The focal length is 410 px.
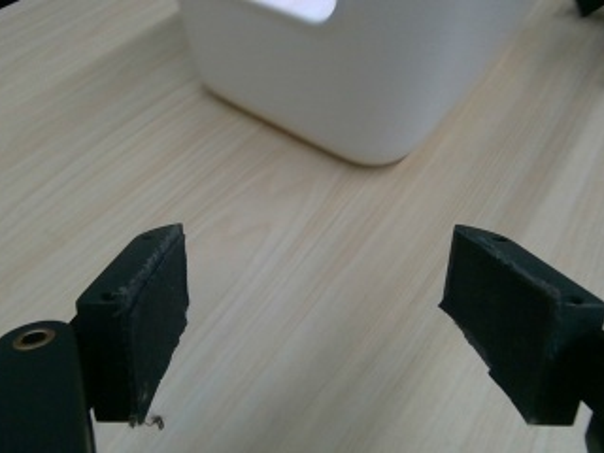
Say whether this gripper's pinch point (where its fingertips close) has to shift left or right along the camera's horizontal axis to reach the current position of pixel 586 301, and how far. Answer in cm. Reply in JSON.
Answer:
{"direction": "right", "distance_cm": 4.3}

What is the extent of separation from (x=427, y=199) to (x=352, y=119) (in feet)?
0.21

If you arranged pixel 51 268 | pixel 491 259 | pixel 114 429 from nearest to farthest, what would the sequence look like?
1. pixel 491 259
2. pixel 114 429
3. pixel 51 268

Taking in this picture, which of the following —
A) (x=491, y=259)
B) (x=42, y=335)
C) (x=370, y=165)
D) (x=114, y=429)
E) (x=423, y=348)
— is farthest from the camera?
(x=370, y=165)

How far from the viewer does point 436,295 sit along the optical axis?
20.4 centimetres

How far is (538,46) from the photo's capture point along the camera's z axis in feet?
1.06

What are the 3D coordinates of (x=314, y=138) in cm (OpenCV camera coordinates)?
(0.7, -5.3, 24.9)

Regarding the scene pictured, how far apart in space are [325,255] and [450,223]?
0.236 ft

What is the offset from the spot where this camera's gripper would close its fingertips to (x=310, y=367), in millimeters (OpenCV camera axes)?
(0, 55, 70)

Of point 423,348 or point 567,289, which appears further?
point 423,348

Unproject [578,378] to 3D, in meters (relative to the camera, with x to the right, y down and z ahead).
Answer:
(0.047, 0.026, 0.071)

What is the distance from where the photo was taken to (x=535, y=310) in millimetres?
74

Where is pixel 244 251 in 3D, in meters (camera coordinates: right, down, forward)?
(-0.031, 0.014, 0.217)

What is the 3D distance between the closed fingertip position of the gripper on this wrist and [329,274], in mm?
98

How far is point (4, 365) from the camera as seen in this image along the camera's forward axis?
5.6cm

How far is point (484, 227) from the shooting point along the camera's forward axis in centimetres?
22.7

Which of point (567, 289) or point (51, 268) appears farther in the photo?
point (51, 268)

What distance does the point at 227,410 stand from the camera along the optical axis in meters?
0.17

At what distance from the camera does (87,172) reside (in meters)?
0.25

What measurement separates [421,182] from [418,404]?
4.94 inches

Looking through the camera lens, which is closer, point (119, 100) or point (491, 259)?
point (491, 259)

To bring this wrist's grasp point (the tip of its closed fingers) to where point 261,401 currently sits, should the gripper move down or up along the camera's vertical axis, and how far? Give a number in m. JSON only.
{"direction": "down", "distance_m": 0.067}

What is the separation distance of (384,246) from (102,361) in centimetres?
17.1

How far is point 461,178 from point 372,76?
0.09m

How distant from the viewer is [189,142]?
0.26m

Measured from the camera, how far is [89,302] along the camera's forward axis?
2.55 inches

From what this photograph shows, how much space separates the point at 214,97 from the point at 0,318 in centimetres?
18.9
